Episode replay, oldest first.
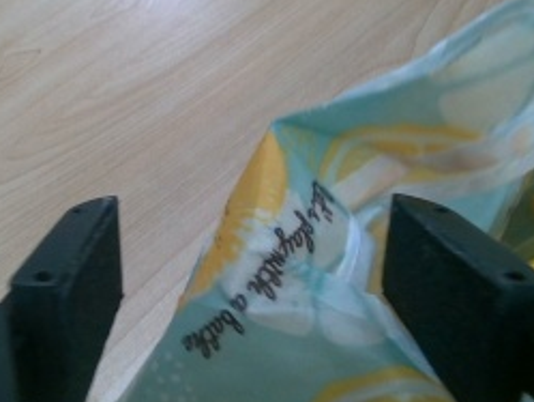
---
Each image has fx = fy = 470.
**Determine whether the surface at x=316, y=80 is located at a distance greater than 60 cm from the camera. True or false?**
false

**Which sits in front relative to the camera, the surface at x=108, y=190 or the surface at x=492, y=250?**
the surface at x=492, y=250

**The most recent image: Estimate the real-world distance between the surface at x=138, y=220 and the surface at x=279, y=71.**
11.2 cm

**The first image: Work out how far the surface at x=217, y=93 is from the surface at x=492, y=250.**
19.2 cm

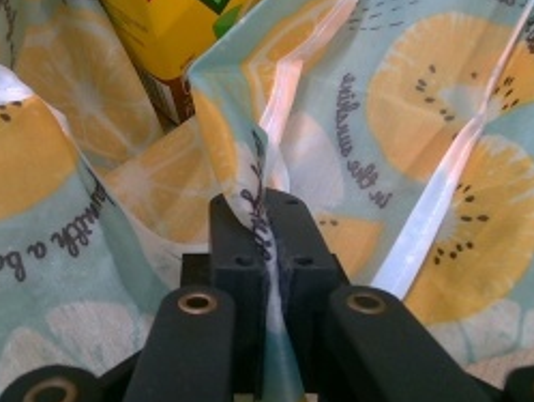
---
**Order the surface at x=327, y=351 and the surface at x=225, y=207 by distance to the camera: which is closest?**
the surface at x=327, y=351

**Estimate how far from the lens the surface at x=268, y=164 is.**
10.5 cm

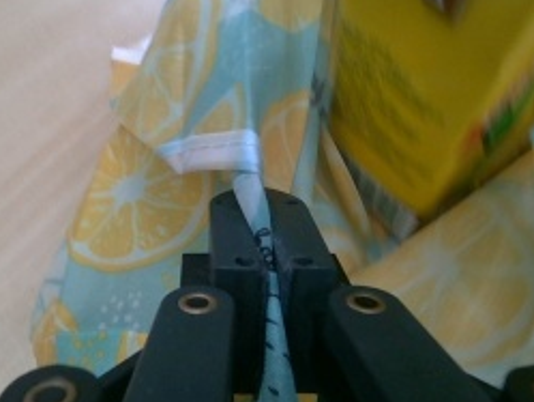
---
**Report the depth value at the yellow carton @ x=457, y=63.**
9.6 cm

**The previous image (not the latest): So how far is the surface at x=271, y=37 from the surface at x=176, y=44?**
2.4 cm

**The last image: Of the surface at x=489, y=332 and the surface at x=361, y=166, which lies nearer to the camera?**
the surface at x=489, y=332

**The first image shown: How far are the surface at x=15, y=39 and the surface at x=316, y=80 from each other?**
17.9 cm

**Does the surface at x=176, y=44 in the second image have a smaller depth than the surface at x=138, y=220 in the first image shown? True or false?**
true

